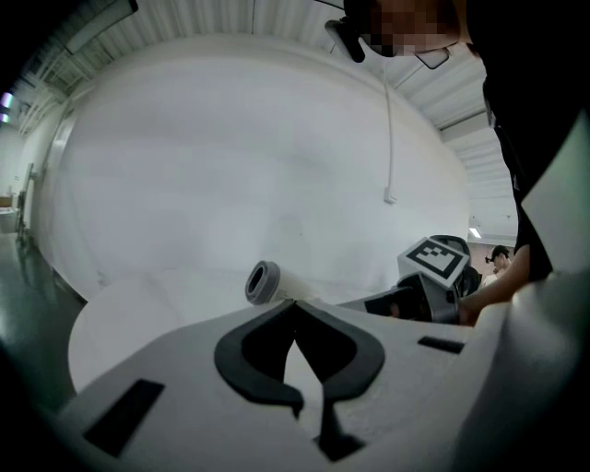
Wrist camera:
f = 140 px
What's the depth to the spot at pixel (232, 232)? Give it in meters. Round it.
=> 0.63 meters
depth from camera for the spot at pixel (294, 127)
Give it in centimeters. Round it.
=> 66 centimeters
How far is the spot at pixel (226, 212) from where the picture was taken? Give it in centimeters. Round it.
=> 62 centimeters
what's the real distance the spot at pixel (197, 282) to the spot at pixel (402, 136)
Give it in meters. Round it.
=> 1.71 meters
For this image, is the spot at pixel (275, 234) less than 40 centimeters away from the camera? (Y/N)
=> N
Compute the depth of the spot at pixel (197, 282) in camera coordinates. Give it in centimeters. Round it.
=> 56 centimeters
